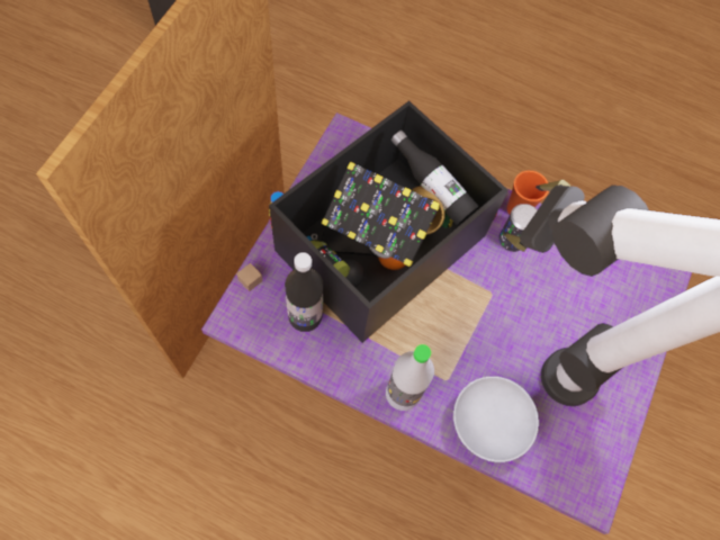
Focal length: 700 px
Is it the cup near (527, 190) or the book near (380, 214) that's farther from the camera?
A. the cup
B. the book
A. the cup
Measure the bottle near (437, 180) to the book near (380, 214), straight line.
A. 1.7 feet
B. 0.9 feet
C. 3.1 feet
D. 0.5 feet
D. 0.5 feet
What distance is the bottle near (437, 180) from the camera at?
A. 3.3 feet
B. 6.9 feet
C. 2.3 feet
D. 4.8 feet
D. 4.8 feet
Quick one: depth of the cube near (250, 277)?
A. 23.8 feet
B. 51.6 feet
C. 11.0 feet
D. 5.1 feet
D. 5.1 feet
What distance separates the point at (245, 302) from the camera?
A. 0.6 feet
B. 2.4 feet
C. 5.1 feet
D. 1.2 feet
C. 5.1 feet
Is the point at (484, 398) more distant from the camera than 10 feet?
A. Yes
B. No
B. No
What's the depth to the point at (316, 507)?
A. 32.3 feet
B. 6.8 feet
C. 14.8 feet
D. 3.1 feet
B. 6.8 feet
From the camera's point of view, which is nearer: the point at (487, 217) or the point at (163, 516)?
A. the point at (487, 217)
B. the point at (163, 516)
A. the point at (487, 217)
